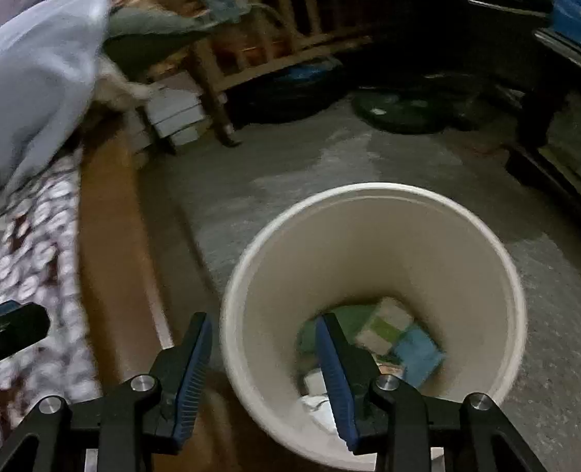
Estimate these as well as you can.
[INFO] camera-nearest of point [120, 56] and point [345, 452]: Point [345, 452]
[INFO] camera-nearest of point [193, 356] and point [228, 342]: Point [193, 356]
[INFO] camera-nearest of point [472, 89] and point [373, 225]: Point [373, 225]
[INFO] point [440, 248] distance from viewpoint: 12.9 inches
